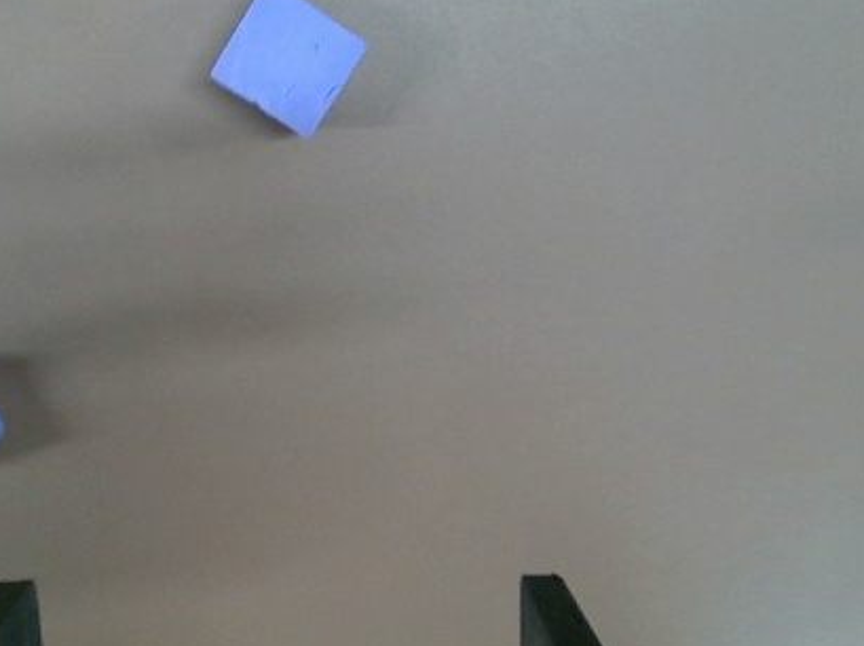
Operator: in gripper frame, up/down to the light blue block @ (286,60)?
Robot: A correction of 14.8cm up.
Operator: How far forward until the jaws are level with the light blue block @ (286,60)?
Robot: It's 27.8cm.
